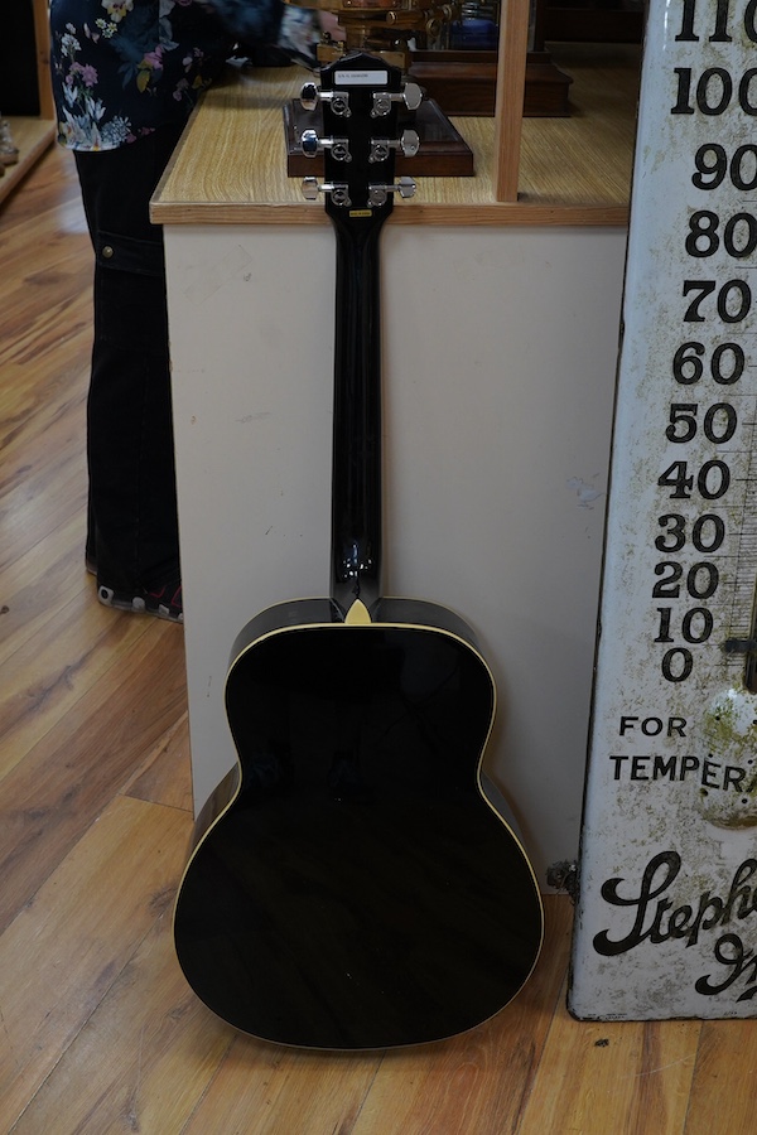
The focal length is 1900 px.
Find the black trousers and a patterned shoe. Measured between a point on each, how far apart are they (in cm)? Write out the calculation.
Black trousers: at (129, 372), depth ≈ 293.7 cm
Patterned shoe: at (145, 600), depth ≈ 312.0 cm
Offset across the image ≈ 35.5 cm
Depth offset = 312.0 - 293.7 = 18.3 cm
Straight-line distance = √(offset across the image² + depth offset²) = √(35.5² + 18.3²) = 39.9 cm
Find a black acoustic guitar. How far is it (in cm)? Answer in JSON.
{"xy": [356, 734], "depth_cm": 211.7}
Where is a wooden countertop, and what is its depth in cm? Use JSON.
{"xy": [549, 158], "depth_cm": 222.9}
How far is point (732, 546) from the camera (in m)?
2.08
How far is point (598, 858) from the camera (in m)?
2.20
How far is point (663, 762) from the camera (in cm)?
216.8
